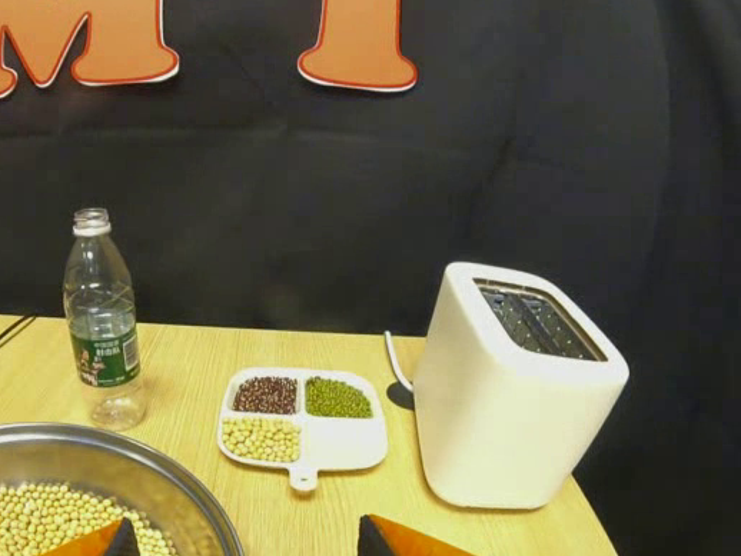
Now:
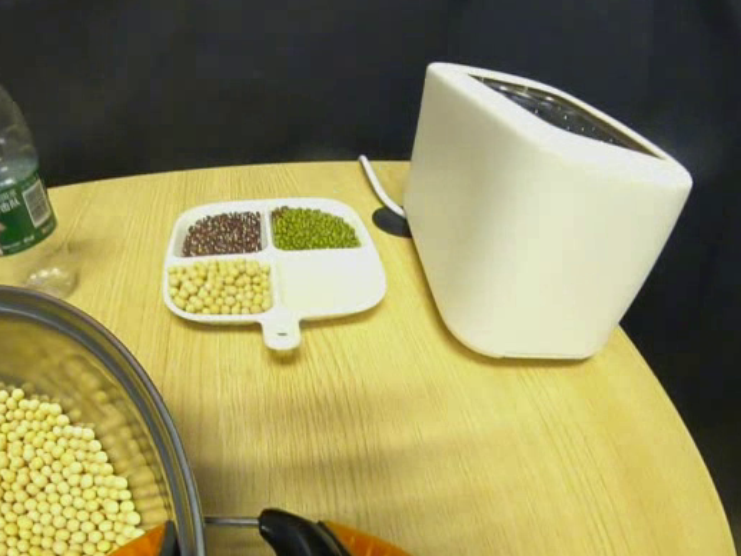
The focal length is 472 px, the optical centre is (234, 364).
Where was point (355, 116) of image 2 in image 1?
[387, 288]
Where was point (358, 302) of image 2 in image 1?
[364, 461]
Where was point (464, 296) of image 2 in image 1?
[444, 462]
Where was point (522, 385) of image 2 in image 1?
[487, 530]
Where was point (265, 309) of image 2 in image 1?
[293, 460]
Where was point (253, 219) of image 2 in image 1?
[291, 385]
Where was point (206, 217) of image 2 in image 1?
[254, 378]
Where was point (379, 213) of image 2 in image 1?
[392, 387]
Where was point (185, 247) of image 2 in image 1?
[235, 402]
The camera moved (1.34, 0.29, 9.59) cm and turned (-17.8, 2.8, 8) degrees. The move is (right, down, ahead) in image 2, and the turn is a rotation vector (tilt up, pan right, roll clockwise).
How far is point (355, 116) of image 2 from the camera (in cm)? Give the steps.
Match in image 1: (387, 288)
Lens distortion: too large to triangulate
Estimated depth ≈ 51.8 cm
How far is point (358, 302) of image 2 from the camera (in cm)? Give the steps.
Match in image 1: (364, 461)
Lens distortion: too large to triangulate
Estimated depth ≈ 32.6 cm
